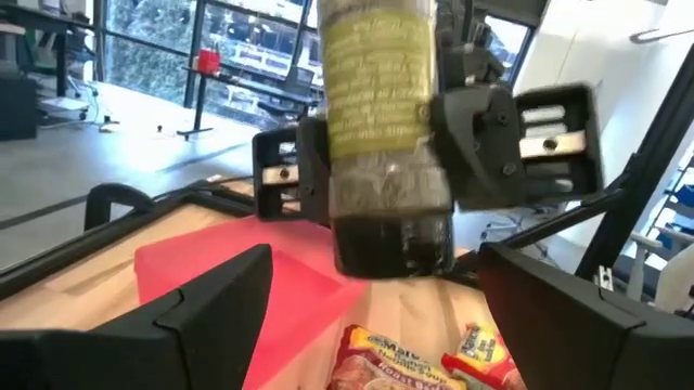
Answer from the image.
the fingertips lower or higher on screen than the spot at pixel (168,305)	Higher.
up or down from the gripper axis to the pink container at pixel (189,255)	Down.
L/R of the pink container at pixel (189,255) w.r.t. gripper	Left.
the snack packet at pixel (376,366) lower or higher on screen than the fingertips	Lower.
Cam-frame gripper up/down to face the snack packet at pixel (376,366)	Down.
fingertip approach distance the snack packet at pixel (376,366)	15.3cm.
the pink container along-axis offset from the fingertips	27.7cm.
